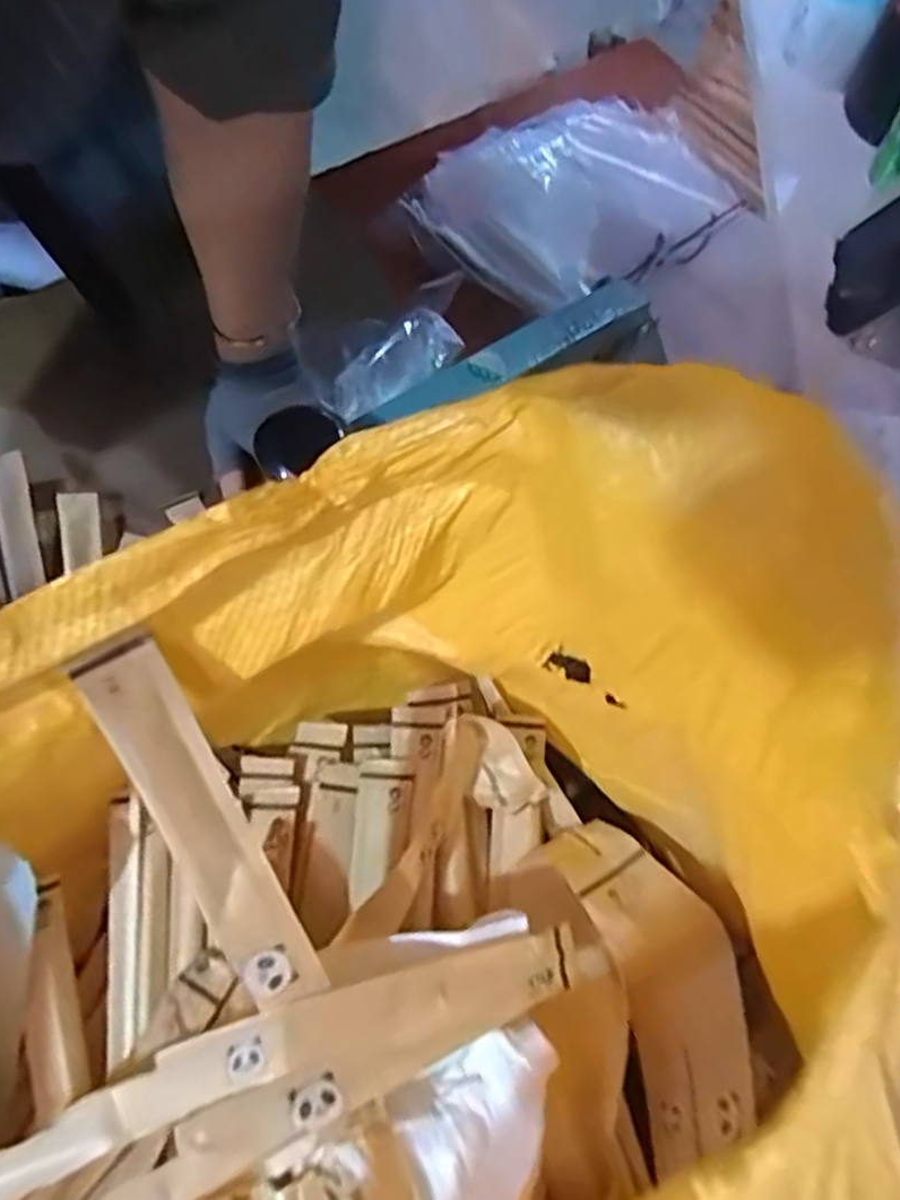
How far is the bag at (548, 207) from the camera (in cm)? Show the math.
Opposite edges: (419, 246), (689, 147)
Actual size ≈ 24.2 cm
Apparent size = √((689 - 419)² + (246 - 147)²) = 288 px
Focal length ≈ 780 px
Distance from the camera = focal length · actual size / apparent size = 780 · 24.2 / 288 = 65.5 cm
